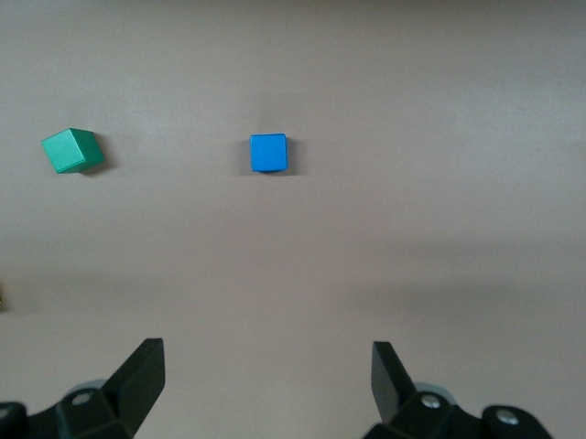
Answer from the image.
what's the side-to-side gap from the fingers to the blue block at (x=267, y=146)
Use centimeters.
left by 2.3 cm
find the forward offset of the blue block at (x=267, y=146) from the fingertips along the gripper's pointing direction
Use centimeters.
32.2 cm
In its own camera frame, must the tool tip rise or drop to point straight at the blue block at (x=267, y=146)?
up
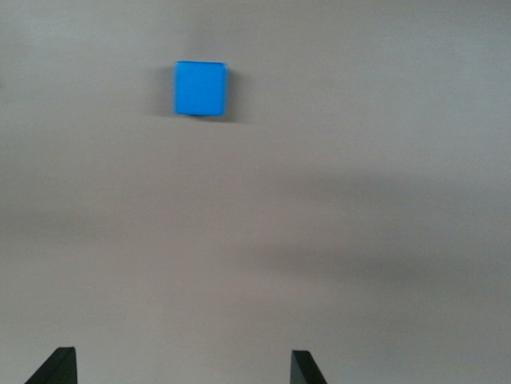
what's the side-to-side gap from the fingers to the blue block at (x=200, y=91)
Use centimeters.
right by 0.2 cm
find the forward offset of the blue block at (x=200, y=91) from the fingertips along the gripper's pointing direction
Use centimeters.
20.3 cm
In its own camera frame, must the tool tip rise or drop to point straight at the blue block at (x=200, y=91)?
up
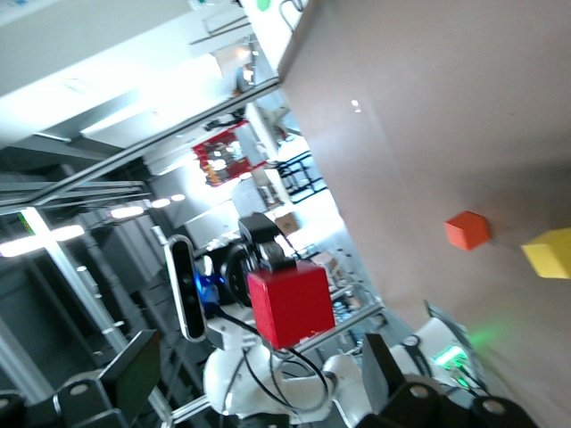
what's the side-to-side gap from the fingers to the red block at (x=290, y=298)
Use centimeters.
right by 1.3 cm
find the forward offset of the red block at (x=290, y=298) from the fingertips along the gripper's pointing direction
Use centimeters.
5.5 cm
